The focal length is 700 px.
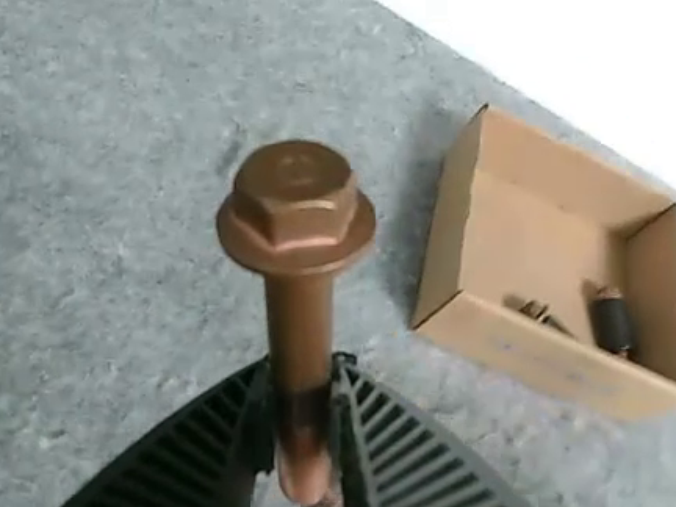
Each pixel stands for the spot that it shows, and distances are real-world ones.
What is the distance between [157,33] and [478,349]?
0.891 ft

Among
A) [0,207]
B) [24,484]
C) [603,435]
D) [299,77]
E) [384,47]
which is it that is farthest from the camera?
[384,47]

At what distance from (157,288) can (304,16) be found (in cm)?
24.1

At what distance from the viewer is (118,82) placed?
40.8 centimetres

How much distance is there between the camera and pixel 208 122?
41.8 centimetres

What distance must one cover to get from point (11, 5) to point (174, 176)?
0.457 ft

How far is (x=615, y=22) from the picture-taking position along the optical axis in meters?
0.490

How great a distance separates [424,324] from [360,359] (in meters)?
0.041

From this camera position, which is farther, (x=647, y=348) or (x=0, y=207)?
(x=647, y=348)

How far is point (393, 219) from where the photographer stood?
1.428 ft

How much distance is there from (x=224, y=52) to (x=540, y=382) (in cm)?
28.0

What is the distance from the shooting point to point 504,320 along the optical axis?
14.38 inches

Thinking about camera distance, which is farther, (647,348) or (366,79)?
(366,79)

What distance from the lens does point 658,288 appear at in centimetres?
45.6

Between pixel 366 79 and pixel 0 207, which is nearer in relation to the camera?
pixel 0 207

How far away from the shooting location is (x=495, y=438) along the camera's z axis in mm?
384

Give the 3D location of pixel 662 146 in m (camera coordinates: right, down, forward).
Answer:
(0.247, -0.081, 0.544)

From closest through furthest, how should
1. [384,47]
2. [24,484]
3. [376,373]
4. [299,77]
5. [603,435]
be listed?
[24,484], [376,373], [603,435], [299,77], [384,47]

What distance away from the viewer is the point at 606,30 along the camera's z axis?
49.6 cm

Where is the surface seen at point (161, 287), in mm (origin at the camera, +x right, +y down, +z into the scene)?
(-89, 17, 355)

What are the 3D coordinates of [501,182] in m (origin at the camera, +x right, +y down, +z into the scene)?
(0.112, -0.049, 0.486)

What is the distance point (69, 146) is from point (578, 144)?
370mm

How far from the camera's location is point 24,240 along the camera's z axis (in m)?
0.341
